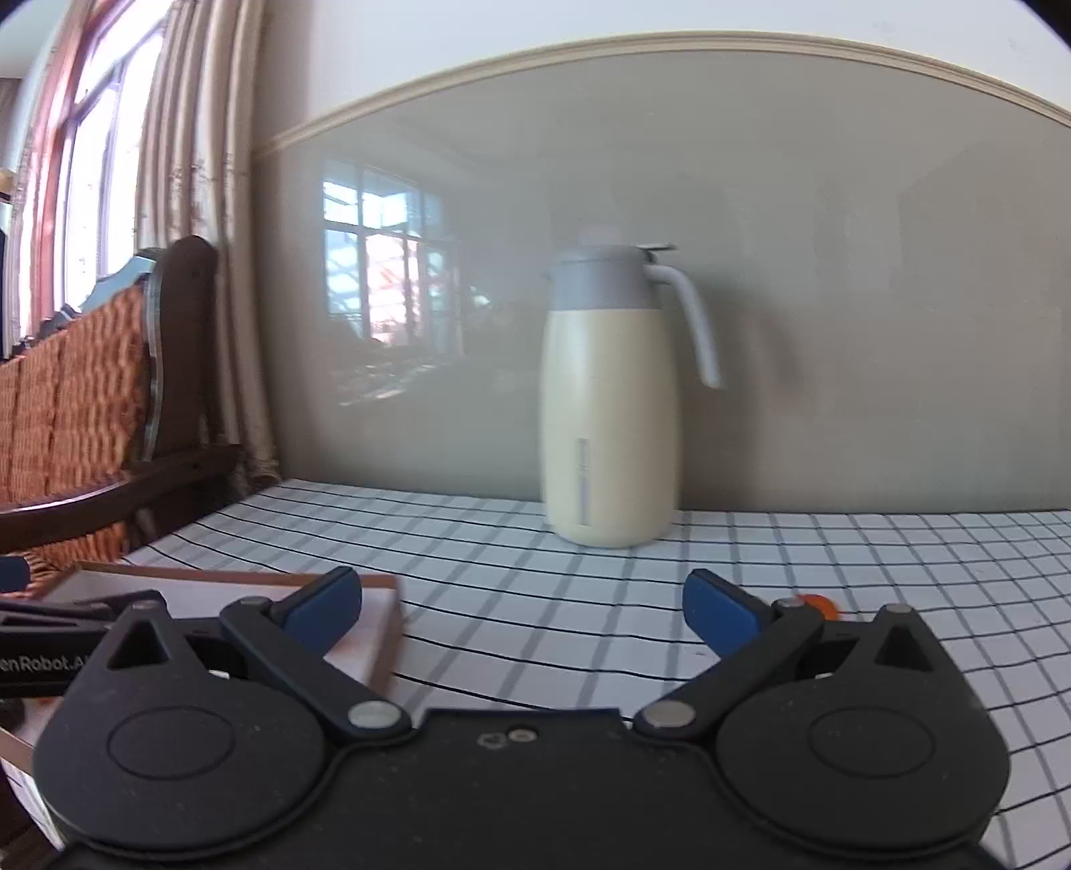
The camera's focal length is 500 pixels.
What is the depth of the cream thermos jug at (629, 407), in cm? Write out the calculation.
Actual size ~ 27.1 cm
Edge pixels: (629, 245), (629, 545)
Size in pixels = 545 - 245 = 300 px
Distance = focal length * actual size / size in pixels = 500 * 27.1 / 300 = 45.2 cm
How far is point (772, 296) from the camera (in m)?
0.482
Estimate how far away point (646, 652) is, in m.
0.306
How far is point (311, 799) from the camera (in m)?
0.040
